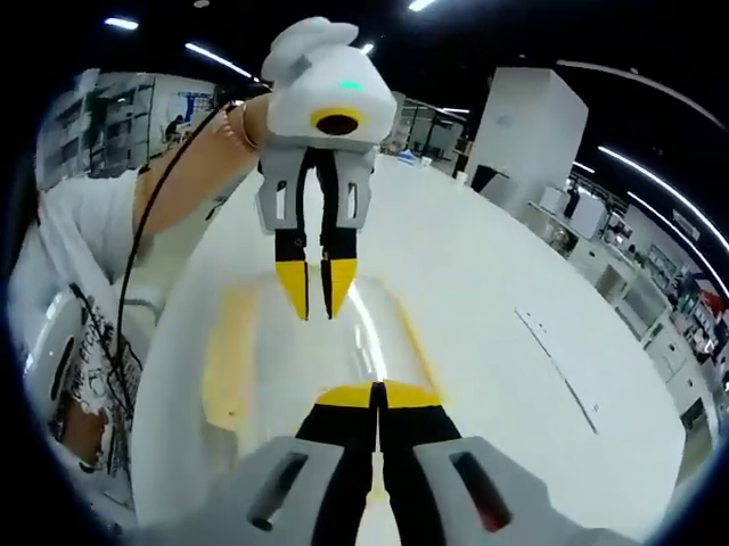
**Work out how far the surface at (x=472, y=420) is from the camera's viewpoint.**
Maybe 21.3 cm.

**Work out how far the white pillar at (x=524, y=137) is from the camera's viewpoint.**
Maybe 208.5 cm.

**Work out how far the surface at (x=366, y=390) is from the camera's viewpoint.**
Maybe 9.7 cm.

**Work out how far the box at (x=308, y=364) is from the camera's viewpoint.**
Maybe 23.2 cm.

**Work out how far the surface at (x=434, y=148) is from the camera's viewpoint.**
Maybe 475.6 cm.

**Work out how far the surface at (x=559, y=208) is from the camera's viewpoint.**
Maybe 198.5 cm.

